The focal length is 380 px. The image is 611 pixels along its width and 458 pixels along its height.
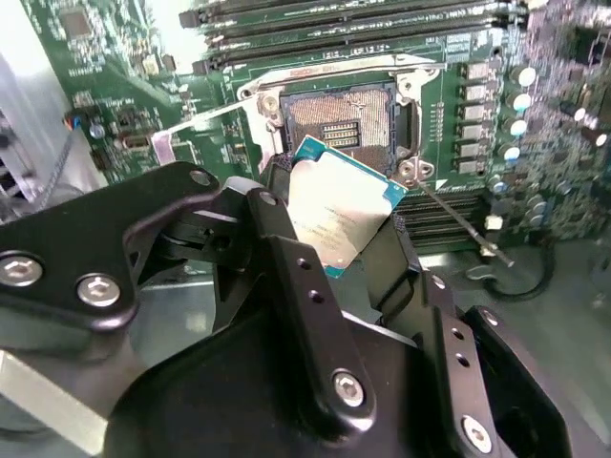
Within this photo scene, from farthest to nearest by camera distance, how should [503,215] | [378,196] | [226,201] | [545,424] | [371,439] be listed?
[503,215] → [378,196] → [226,201] → [545,424] → [371,439]

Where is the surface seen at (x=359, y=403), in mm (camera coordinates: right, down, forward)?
(9, 29, 61)

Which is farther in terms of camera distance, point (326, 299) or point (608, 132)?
point (608, 132)

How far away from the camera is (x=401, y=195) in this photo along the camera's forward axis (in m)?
0.148

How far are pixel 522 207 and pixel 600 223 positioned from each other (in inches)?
2.12

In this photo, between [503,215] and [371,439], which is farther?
[503,215]

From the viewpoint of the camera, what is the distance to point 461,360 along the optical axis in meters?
0.087

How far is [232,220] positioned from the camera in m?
0.105

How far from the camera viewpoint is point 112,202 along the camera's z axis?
81 millimetres

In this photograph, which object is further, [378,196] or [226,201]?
[378,196]

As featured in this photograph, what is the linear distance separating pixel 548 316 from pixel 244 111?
19.9cm

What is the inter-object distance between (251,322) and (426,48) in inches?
6.49

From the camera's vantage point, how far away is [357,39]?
6.99 inches

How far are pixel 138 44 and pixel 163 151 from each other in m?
0.065

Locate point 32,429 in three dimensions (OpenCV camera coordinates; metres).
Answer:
(-0.137, 0.102, 0.189)

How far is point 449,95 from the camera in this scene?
0.194 meters

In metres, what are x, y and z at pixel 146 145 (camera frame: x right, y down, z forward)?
(-0.089, -0.046, 0.213)

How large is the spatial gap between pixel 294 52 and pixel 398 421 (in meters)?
0.166

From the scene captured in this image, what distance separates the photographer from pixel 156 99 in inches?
7.86

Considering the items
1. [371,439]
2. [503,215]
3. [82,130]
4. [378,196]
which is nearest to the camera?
[371,439]

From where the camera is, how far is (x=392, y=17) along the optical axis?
6.81 inches

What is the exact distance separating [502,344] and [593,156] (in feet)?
0.560

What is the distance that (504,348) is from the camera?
0.335 ft
